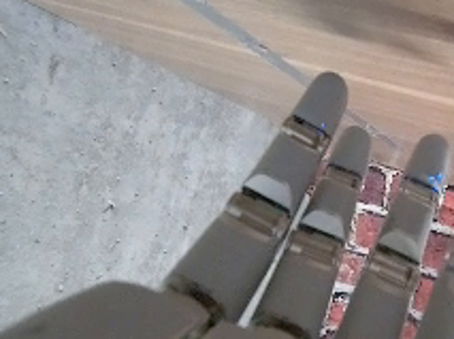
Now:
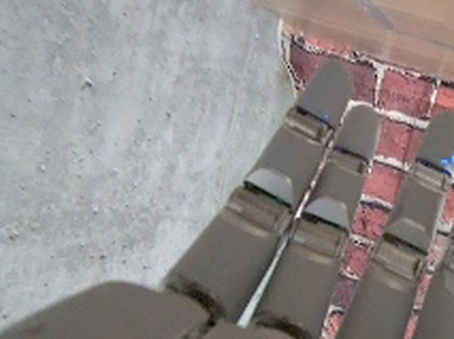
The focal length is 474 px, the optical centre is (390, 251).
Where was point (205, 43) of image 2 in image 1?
[224, 160]
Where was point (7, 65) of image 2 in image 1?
[36, 196]
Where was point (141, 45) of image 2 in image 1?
[163, 167]
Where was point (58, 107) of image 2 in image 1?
[81, 230]
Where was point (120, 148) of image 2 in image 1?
[136, 262]
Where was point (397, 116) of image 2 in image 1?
hidden
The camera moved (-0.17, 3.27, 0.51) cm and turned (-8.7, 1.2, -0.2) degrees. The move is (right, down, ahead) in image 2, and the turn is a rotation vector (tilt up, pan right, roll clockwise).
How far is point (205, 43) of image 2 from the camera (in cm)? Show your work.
In image 1: (224, 160)
Lens distortion: small, but non-square pixels can throw off triangulation
Depth ≈ 56.9 cm
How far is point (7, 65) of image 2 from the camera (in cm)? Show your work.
In image 1: (36, 196)
Lens distortion: small, but non-square pixels can throw off triangulation
Depth ≈ 37.3 cm
